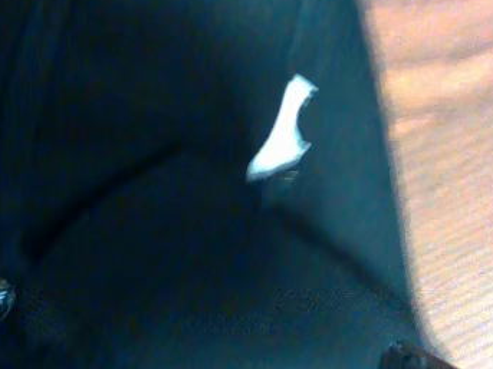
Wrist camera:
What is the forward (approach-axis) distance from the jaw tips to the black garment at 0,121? 76 millimeters in the pointing direction.
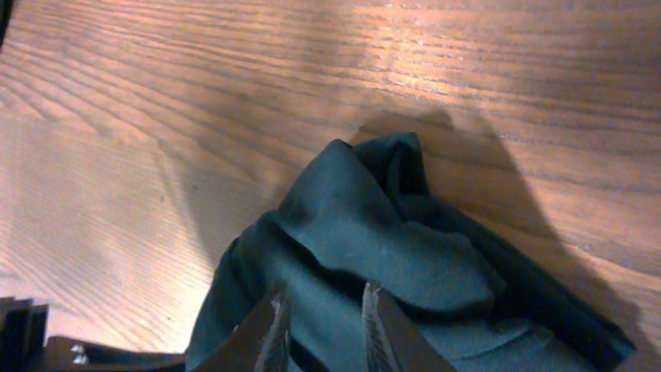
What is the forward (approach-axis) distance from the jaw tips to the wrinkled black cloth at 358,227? 55 millimeters in the pointing direction.
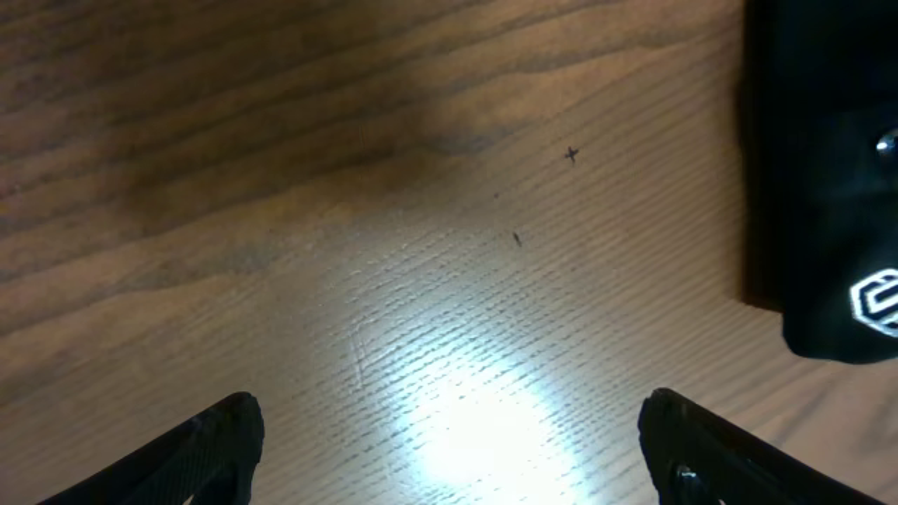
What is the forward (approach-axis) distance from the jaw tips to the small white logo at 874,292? 70 millimeters in the pointing direction.
